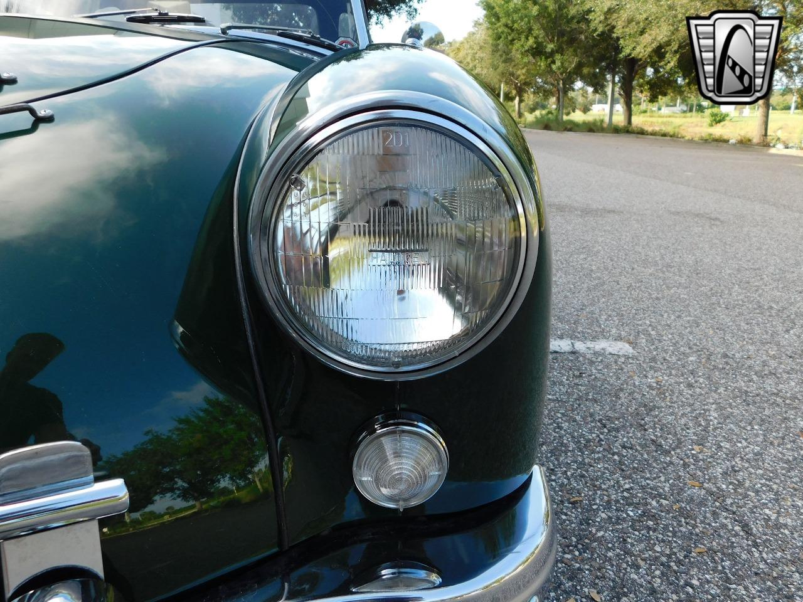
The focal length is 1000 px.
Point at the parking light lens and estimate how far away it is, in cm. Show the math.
Location: (400, 466)
Edge pixels: (354, 479), (446, 452)
Size in the image = √((446 - 354)² + (479 - 452)²) = 96 px
True size ≈ 6.6 cm
Depth = focal length · true size / size in the image = 1000 · 6.6 / 96 = 68.8 cm
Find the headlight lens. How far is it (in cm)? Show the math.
Location: (395, 244)
Edge pixels: (275, 292), (518, 198)
Size in the image = √((518 - 275)² + (292 - 198)²) = 261 px
True size ≈ 17.2 cm
Depth = focal length · true size / size in the image = 1000 · 17.2 / 261 = 65.9 cm
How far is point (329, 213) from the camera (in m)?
0.655
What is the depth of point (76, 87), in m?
0.745
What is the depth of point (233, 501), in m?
0.649
